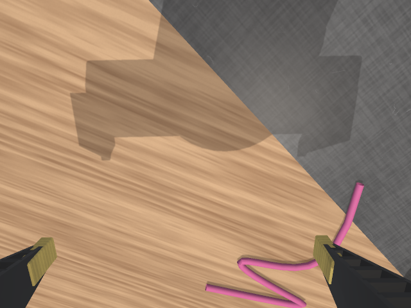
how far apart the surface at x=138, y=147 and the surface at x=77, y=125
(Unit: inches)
1.4
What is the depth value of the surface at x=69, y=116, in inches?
6.1
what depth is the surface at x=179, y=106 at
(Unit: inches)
6.1
